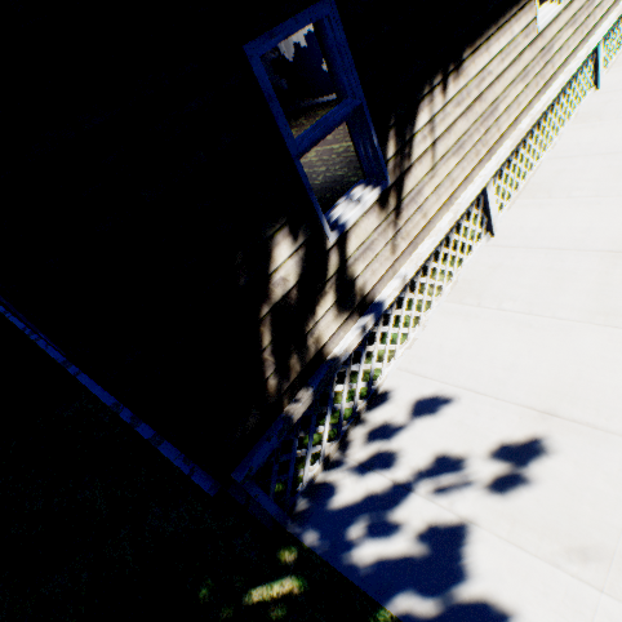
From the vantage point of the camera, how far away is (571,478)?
3272mm

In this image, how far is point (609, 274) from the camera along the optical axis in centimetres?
471

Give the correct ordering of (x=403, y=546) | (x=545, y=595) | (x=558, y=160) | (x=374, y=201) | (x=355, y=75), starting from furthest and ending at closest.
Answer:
(x=558, y=160) → (x=374, y=201) → (x=355, y=75) → (x=403, y=546) → (x=545, y=595)

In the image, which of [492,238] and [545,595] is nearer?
[545,595]

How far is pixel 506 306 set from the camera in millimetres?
4993

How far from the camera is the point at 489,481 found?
11.5 feet

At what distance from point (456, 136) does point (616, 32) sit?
7.14 metres

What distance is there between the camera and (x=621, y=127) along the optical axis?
22.9 ft

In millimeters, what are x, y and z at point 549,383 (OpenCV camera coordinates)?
(2365, 724, 3985)

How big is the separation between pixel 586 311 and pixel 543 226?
6.12 feet

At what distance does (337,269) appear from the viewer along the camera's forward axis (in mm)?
3881

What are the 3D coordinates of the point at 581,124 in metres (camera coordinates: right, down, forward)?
(4.95, -3.38, 7.60)

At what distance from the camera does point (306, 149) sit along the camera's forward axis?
11.4 feet

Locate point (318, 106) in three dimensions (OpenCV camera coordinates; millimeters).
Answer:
(270, -6253, 13047)

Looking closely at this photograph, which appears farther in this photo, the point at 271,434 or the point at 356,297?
the point at 356,297

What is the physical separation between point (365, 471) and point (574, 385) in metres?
2.19

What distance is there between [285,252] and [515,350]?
2811 millimetres

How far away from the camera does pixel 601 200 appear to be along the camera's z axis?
5751mm

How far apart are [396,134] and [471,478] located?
11.0 feet

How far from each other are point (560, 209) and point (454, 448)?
414 centimetres

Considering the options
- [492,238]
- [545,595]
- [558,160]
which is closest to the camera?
[545,595]

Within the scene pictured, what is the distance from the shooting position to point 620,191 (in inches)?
226

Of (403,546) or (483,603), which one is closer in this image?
(483,603)
